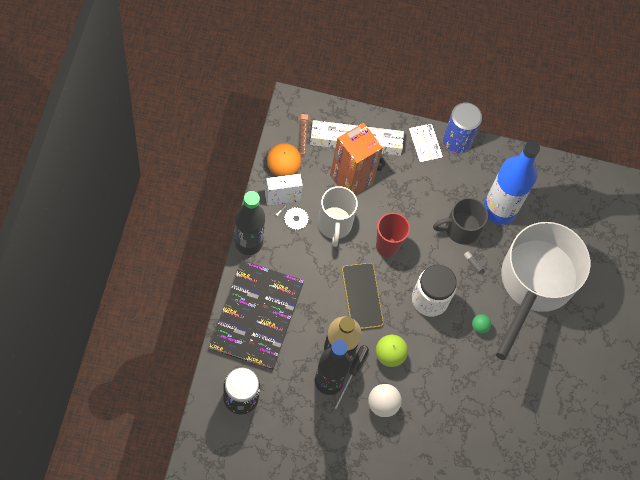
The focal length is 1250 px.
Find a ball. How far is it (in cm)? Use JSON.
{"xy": [384, 400], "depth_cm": 248.5}
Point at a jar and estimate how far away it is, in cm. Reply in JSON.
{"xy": [241, 391], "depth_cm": 242.6}
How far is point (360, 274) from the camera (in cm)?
264.3
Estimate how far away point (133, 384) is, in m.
3.267
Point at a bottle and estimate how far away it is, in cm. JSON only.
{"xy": [249, 225], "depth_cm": 251.0}
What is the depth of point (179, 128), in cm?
355.7
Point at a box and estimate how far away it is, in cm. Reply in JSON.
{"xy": [356, 159], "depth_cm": 254.8}
